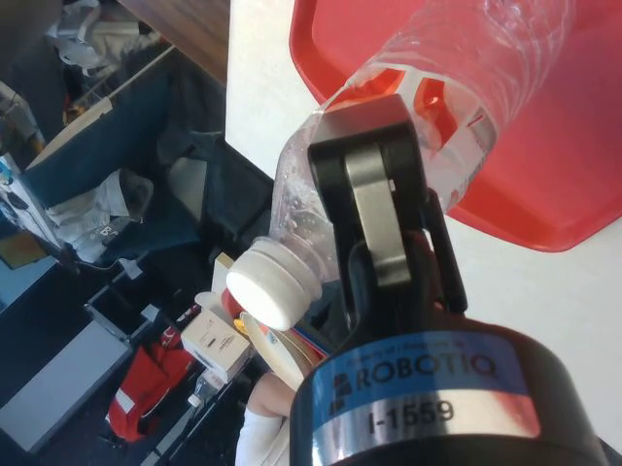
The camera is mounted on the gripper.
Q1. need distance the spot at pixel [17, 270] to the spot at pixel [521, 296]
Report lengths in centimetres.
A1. Roughly 436.4 centimetres.

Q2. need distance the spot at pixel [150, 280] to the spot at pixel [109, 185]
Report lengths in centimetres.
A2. Roughly 237.3 centimetres.

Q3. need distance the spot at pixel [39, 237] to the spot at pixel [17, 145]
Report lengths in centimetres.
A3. Roughly 75.5 centimetres.

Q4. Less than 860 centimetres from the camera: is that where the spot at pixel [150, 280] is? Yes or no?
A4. yes

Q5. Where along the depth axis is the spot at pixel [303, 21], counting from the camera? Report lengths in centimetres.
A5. About 44.4 centimetres.

